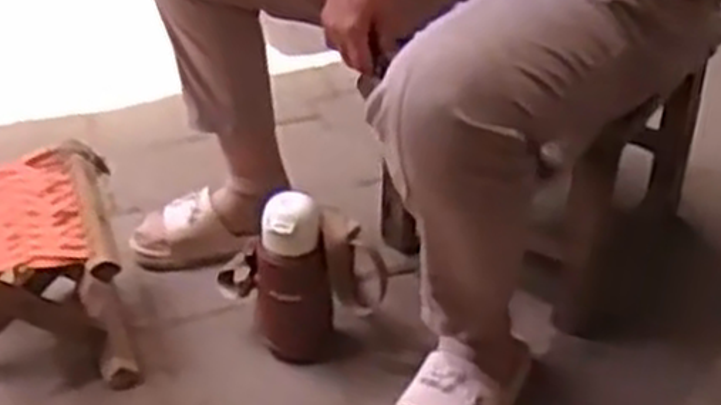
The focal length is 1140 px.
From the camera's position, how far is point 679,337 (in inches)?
57.59

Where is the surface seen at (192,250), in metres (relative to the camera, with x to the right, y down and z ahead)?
(-0.223, 0.064, 1.498)

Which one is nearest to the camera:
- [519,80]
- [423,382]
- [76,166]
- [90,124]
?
[519,80]

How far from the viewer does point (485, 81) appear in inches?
37.38

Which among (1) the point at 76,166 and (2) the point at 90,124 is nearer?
(1) the point at 76,166

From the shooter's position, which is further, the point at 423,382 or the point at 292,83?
the point at 292,83

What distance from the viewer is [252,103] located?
142.7 centimetres

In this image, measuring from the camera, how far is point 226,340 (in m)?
1.40

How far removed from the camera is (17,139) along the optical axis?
1.77 m

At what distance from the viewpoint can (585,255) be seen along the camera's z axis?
1.37m

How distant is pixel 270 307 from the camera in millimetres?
1342

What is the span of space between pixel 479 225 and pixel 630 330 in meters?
0.46

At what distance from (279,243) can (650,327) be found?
0.52m

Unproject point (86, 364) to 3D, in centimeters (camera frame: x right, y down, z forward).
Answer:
(-33.3, 19.7, 135.8)

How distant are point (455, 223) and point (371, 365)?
1.193 feet

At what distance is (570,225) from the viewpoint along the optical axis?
1.35 meters

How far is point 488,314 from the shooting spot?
48.85 inches

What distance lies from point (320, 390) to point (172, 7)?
0.48m

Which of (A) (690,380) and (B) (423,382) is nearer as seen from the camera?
(B) (423,382)

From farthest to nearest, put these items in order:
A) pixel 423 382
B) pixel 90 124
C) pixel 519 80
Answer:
pixel 90 124 > pixel 423 382 > pixel 519 80

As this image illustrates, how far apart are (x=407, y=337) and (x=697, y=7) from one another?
53.1cm

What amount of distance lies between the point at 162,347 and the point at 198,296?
0.11 metres

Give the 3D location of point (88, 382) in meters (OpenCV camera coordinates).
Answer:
(-0.329, 0.219, 1.359)
